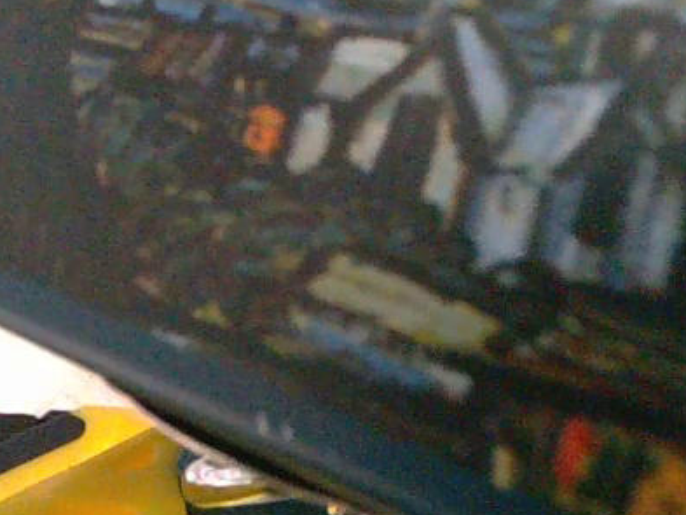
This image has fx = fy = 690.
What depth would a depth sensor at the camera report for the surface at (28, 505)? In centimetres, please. 7.0
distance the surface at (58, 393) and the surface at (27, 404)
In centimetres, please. 4.6
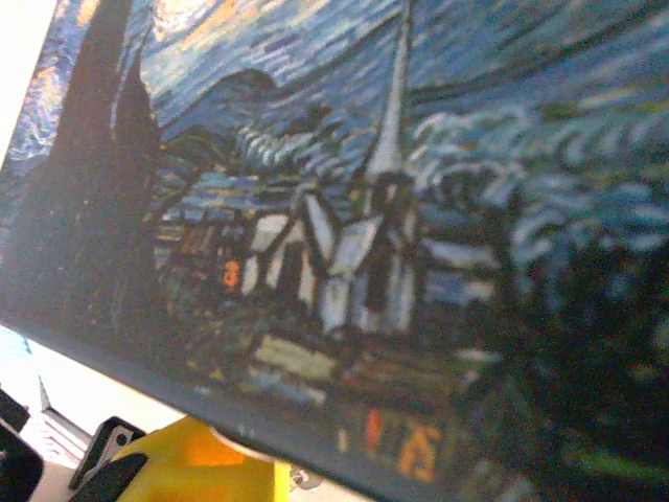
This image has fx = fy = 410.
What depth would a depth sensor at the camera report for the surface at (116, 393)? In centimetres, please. 41.2
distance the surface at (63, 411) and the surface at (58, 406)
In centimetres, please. 1.3
